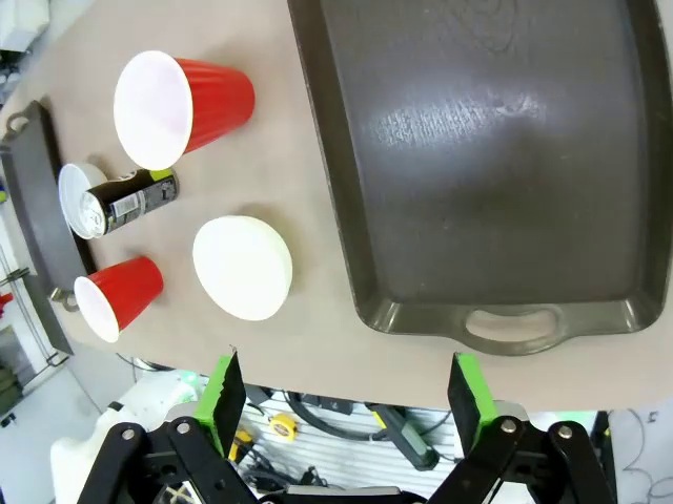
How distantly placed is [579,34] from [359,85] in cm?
18.5

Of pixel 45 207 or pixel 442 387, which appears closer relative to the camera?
pixel 442 387

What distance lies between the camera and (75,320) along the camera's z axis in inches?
28.41

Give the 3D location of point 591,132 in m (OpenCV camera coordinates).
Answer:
(0.193, -0.098, 0.233)

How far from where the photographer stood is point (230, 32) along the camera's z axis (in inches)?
12.31

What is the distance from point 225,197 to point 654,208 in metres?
0.414

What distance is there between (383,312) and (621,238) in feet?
0.759

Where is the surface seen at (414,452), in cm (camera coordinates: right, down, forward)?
(13.5, 33.1, 59.7)

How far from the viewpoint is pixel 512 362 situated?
1.140ft

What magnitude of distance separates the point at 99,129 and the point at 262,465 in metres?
0.824

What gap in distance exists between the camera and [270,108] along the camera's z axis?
334 mm

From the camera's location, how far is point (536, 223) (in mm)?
281

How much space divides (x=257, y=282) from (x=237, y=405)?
0.817ft

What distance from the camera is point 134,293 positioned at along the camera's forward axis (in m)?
0.454

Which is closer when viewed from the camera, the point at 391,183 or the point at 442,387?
the point at 391,183

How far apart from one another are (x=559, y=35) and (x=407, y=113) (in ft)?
0.461

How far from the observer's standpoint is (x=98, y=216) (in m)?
0.327

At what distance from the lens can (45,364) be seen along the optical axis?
120.99 inches

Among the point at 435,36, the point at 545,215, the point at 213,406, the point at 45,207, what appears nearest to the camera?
the point at 213,406

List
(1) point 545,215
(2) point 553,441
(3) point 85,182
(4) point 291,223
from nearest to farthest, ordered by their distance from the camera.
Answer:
(2) point 553,441
(1) point 545,215
(4) point 291,223
(3) point 85,182

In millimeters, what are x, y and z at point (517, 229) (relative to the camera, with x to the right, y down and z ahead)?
(149, -27, 290)

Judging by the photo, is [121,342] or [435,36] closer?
[435,36]

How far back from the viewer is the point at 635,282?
0.261 metres
